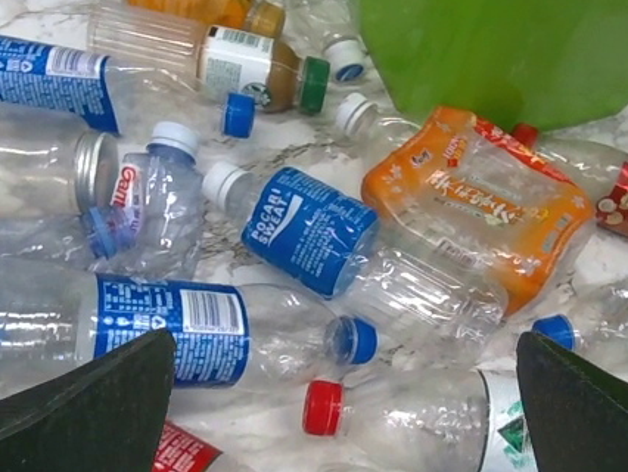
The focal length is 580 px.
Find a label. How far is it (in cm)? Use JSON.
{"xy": [304, 227], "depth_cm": 35.4}
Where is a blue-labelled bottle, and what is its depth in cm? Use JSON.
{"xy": [6, 323], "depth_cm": 25.8}
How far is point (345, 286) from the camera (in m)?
0.362
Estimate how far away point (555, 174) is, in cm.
42.0
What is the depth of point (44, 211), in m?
0.354
